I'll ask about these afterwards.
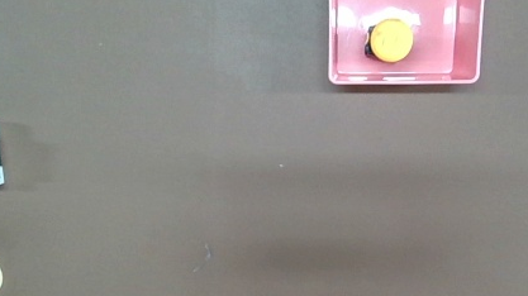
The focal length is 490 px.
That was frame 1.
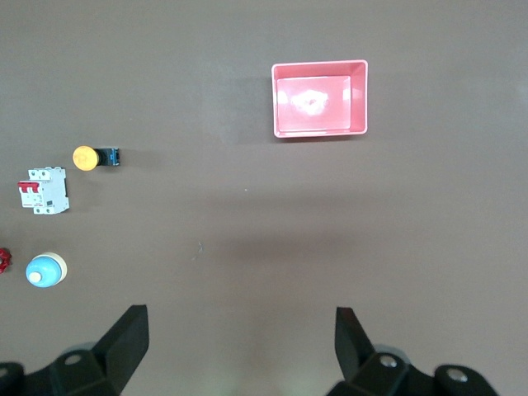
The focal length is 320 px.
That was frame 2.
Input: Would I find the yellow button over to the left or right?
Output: Left
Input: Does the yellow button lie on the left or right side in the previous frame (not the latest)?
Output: Right
